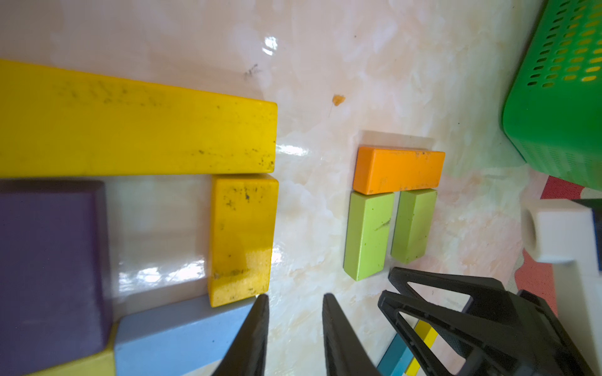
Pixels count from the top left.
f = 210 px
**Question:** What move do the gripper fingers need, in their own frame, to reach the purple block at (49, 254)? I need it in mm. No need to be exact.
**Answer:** 79 mm to the left, 39 mm up and 12 mm back.

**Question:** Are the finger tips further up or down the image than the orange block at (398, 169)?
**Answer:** Down.

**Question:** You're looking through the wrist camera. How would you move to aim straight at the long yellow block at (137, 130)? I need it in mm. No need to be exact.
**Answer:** 54 mm to the left and 71 mm up.

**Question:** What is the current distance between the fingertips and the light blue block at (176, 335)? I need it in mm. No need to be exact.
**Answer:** 56 mm.

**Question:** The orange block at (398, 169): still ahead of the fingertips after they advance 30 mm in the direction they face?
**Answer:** Yes.

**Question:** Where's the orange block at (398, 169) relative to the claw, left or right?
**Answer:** Right.

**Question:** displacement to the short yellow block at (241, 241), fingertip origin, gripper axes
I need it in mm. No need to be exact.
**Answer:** 27 mm to the left, 21 mm up and 15 mm forward.

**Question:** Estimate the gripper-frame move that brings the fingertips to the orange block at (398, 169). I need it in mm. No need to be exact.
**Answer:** 69 mm to the right, 31 mm up and 72 mm forward.

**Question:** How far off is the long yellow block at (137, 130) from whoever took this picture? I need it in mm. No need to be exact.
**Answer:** 70 mm.

